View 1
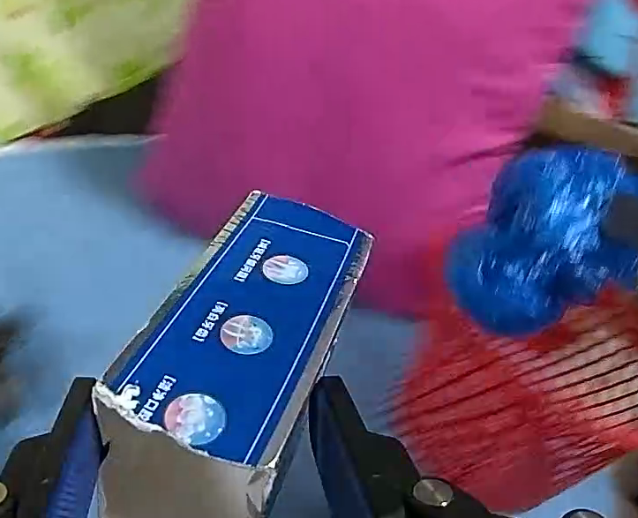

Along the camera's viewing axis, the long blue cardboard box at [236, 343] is twelve centimetres out.
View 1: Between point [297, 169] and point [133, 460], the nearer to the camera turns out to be point [133, 460].
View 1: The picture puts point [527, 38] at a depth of forty-two centimetres.
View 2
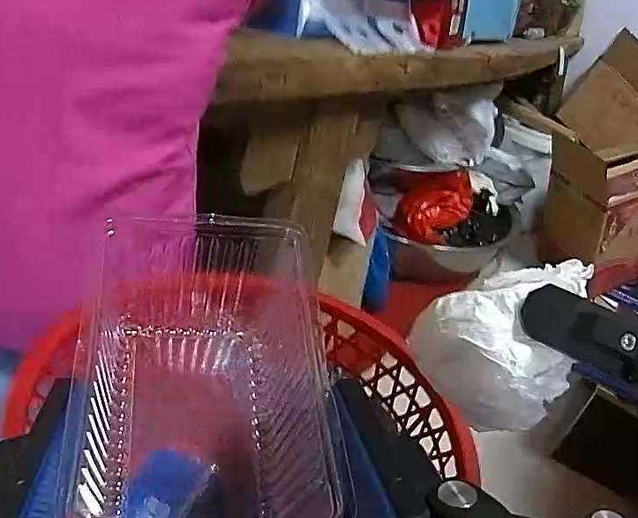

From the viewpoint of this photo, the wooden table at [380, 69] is fifty-seven centimetres away.
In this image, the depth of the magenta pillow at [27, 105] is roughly twenty-eight centimetres.
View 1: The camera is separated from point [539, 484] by thirty-three centimetres.
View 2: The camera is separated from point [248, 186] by fifty-four centimetres.
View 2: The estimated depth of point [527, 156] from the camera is one hundred fifty-eight centimetres.
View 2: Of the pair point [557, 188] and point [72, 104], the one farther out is point [557, 188].
